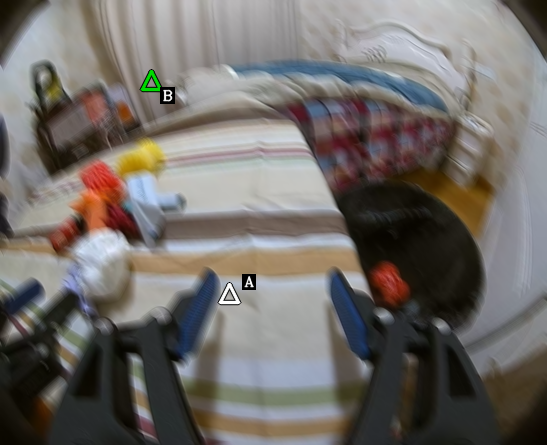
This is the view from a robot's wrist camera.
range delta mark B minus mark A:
1.22 m
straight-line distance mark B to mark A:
2.08 m
